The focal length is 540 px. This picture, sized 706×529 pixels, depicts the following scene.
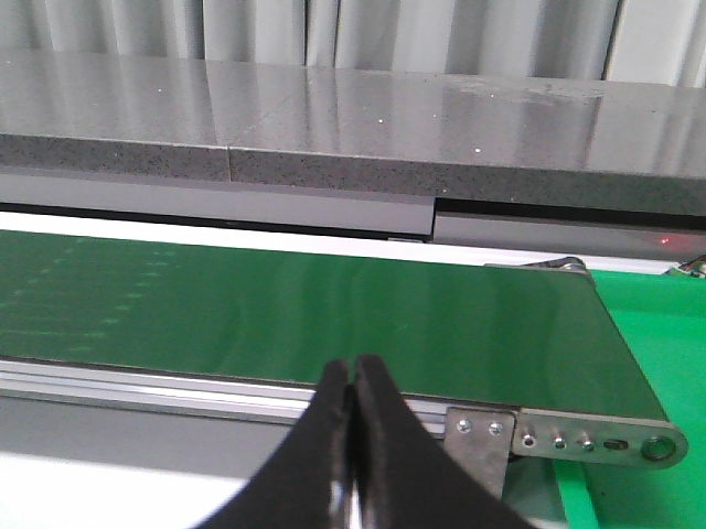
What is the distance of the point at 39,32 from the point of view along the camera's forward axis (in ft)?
3.945

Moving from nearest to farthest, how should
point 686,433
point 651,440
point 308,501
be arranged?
point 308,501 < point 651,440 < point 686,433

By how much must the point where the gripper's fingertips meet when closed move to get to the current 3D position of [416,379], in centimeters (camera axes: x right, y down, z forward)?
(3.3, 3.6, 17.3)

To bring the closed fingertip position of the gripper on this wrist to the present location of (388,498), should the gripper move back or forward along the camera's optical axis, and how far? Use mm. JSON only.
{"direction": "back", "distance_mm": 50}

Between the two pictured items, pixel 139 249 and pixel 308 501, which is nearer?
pixel 308 501

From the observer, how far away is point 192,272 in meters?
0.384

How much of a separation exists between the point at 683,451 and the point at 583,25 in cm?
98.5

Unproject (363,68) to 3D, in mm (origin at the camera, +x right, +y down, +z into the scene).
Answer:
(29, -376, 1118)

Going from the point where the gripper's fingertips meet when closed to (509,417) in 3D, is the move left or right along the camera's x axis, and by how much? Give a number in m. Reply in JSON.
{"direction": "right", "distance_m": 0.077}

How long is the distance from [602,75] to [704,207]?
2.101ft

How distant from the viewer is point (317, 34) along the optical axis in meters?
1.084

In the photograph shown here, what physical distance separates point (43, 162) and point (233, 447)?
0.432 m

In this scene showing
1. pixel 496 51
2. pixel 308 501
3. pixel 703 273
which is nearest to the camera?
pixel 308 501

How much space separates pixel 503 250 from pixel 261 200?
271 mm

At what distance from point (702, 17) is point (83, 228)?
3.618 ft

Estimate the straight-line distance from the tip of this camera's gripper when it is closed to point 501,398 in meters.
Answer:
0.184

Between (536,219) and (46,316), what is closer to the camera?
(46,316)

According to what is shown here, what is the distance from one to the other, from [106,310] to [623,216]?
50.3cm

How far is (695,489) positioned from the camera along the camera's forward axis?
313mm

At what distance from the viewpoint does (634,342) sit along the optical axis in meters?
0.443

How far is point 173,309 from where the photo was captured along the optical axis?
0.342m

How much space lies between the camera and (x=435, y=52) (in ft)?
3.522

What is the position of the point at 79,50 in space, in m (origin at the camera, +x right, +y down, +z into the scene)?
(-0.592, -0.444, 1.205)

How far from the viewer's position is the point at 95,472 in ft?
1.040

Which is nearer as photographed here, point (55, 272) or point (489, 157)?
point (55, 272)

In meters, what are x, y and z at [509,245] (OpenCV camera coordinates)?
(0.176, -0.007, 0.599)

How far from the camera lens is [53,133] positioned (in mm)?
587
